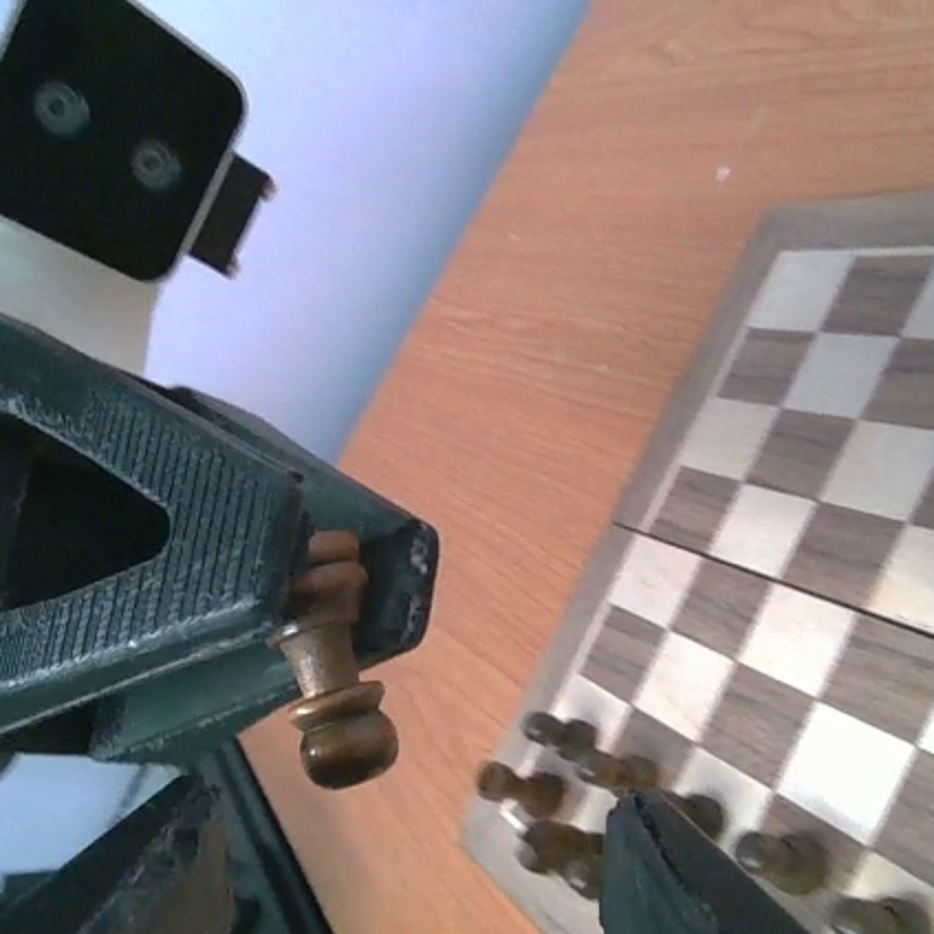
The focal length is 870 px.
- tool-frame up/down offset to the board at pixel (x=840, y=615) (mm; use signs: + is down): +69
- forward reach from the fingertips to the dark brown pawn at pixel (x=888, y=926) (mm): 64
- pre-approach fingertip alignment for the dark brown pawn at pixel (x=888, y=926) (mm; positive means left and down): -109, +102
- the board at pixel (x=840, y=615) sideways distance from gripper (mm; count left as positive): -124
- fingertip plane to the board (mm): 146
